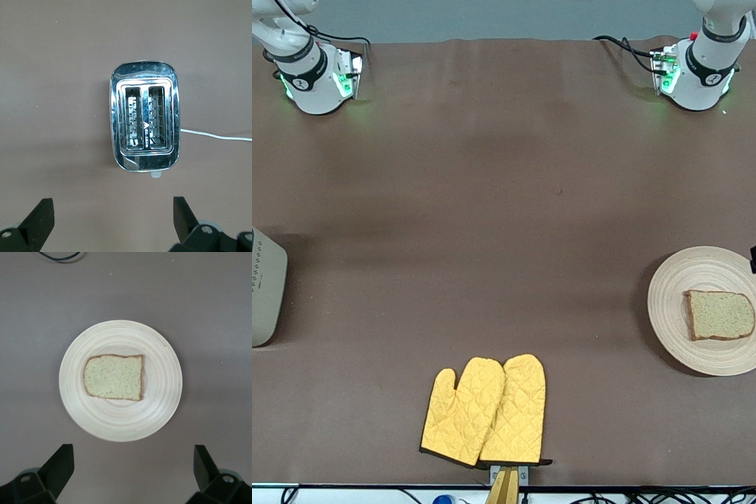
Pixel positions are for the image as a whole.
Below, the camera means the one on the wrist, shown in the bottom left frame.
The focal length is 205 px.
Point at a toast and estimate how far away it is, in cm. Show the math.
Location: (114, 376)
Opposite edges: (83, 375), (142, 378)
Size in the image = sqrt((142 - 83)^2 + (378 - 375)^2) = 59 px
Physical size ≈ 14.4 cm
Depth = focal length * physical size / size in the image = 205 * 14.4 / 59 = 50.0 cm
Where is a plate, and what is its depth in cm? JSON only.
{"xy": [160, 409], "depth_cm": 53.0}
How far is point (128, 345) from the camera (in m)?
0.502
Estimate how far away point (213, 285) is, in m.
0.506
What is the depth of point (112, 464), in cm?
57.2
